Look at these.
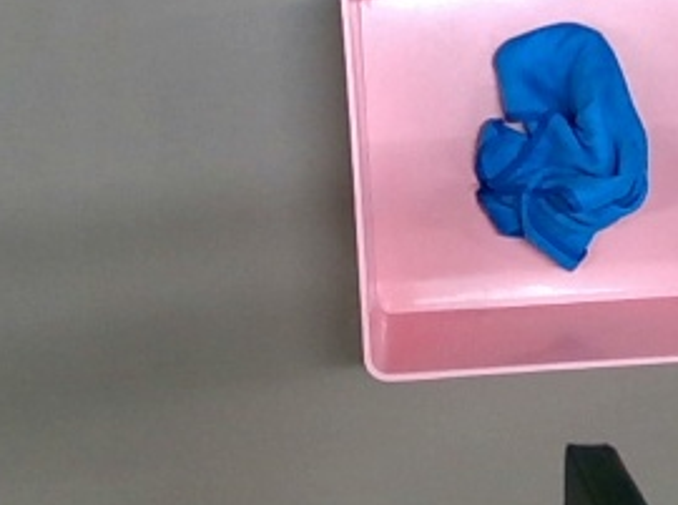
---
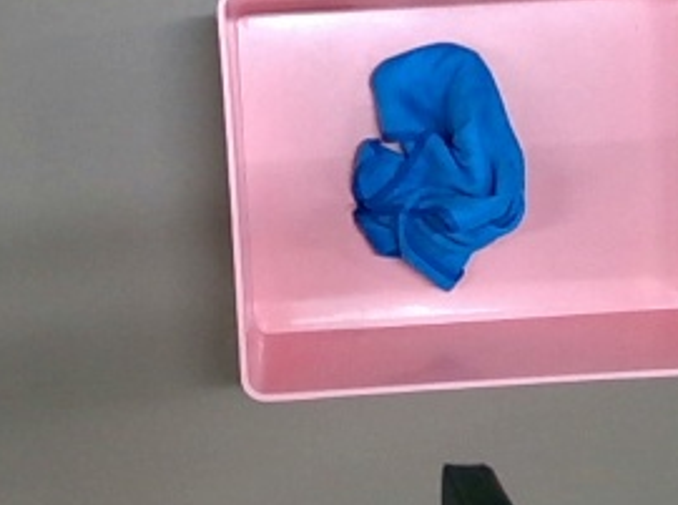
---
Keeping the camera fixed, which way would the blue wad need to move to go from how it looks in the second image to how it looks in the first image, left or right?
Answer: Right
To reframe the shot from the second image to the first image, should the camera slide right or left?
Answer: Left
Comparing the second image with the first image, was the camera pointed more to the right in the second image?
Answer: Yes
